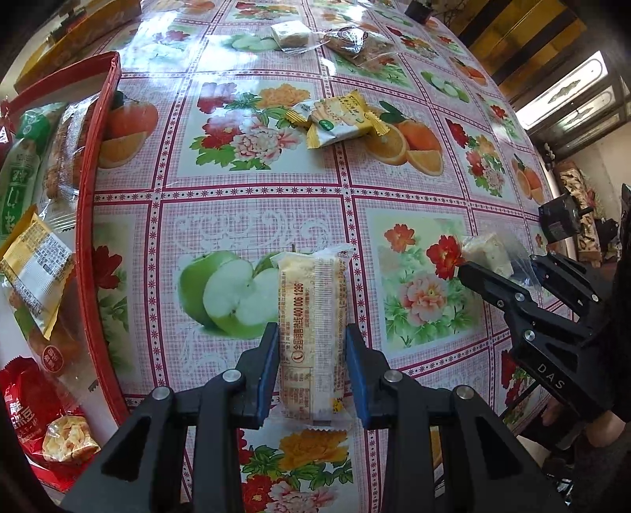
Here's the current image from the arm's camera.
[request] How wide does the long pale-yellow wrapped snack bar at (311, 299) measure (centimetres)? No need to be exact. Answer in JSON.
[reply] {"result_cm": 3}
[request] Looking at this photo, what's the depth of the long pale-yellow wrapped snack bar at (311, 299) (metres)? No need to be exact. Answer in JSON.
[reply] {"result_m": 0.11}
